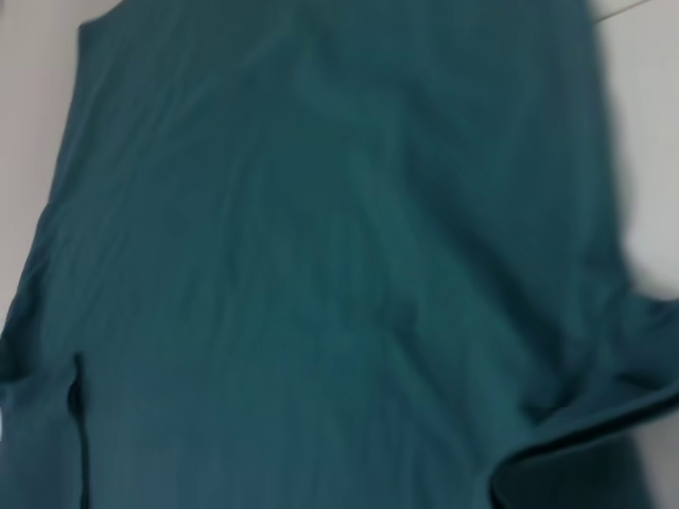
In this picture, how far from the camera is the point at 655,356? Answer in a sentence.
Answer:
The distance between the lens and the point at 655,356 is 24.5 centimeters.
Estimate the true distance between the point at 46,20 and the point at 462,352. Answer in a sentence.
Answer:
distance from the point at 46,20 to the point at 462,352 is roughly 78.3 centimeters
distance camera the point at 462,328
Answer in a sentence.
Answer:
Along the camera's viewing axis, the point at 462,328 is 29.8 centimeters out.
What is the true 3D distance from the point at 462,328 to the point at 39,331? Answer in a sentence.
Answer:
The direct distance between the point at 462,328 and the point at 39,331 works out to 39.4 centimeters.
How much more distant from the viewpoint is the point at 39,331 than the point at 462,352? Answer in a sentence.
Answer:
The point at 39,331 is more remote from the camera than the point at 462,352 by 24.7 centimeters.
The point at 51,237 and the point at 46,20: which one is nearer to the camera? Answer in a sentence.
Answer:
Weighing the point at 51,237 against the point at 46,20 for camera distance, the nearer is the point at 51,237.
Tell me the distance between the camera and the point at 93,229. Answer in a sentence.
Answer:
The point at 93,229 appears at a camera distance of 55.4 centimeters.
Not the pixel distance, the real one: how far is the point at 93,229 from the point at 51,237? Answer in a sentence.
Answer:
The point at 51,237 lies at a distance from the point at 93,229 of about 6.2 centimeters.
